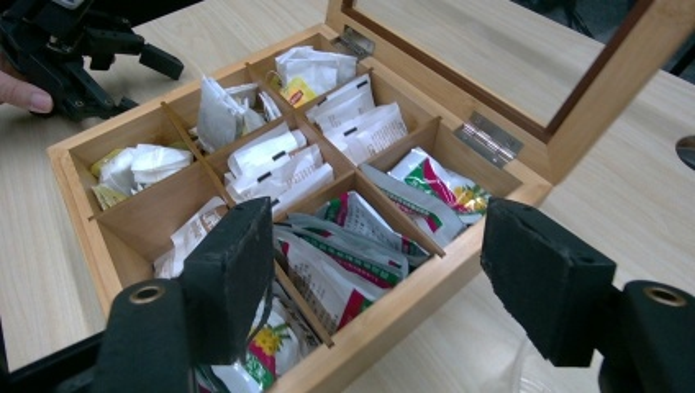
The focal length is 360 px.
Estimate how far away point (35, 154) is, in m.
0.338
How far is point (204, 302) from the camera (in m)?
0.067
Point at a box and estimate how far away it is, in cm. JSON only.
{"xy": [515, 154], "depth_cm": 21.3}
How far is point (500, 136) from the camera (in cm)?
21.7
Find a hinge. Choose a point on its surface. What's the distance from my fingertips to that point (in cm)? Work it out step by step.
Where the fingertips would meet: pixel (375, 216), depth ≈ 11.2 cm
Hinge: pixel (481, 135), depth ≈ 22.5 cm
Ahead = object depth - fingertip depth = 22.5 - 11.2 = 11.3 cm
Right of the fingertips ≈ 7.6 cm
Down from the fingertips ≈ -4.5 cm
Total distance = √(ahead² + right² + down²) = √(11.3² + 7.6² + (-4.5)²) = 14.3 cm
